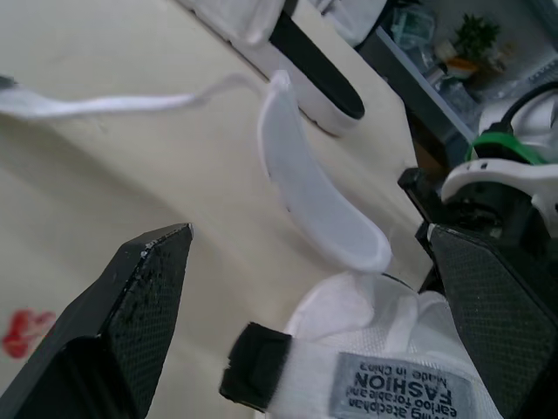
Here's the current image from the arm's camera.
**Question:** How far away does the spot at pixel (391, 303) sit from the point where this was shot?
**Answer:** 134mm.

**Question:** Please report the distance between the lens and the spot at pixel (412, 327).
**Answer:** 125mm.

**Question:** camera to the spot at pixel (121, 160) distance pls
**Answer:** 146mm.

